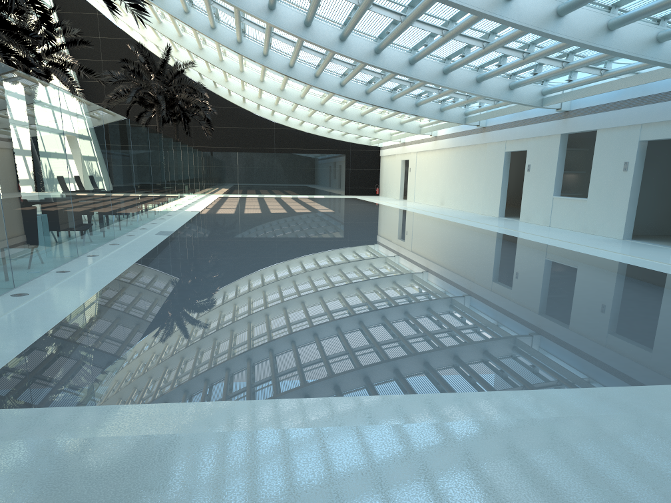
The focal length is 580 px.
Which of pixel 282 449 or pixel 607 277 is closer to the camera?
pixel 282 449

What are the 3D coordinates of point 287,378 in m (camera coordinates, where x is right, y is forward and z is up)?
(-0.36, 4.26, -0.94)

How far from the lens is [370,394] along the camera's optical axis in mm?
3944

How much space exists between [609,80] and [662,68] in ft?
10.5

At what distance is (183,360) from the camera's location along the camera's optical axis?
4637mm

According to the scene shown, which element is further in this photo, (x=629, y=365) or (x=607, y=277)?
(x=607, y=277)

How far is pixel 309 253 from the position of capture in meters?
11.3

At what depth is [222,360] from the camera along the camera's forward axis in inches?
184

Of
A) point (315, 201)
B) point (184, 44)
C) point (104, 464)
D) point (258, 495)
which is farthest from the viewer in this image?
point (315, 201)

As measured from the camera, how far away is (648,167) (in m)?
15.4

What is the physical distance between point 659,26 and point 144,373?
10769 mm

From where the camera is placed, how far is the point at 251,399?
3.82 meters

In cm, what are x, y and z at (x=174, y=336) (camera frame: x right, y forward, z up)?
(-150, 534, -79)

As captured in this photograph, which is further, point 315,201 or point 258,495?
point 315,201

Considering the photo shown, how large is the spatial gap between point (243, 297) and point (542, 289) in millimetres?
4084

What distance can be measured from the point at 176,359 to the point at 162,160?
1717 centimetres

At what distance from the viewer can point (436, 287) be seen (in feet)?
26.3

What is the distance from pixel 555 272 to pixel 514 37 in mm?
5289

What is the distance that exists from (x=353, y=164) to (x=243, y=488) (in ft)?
130

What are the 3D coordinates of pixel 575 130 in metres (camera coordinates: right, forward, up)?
(6.59, 16.82, 3.26)

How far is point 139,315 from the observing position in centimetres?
615

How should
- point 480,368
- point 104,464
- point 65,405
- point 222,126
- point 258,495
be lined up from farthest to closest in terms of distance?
1. point 222,126
2. point 480,368
3. point 65,405
4. point 104,464
5. point 258,495

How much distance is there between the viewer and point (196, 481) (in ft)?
8.68
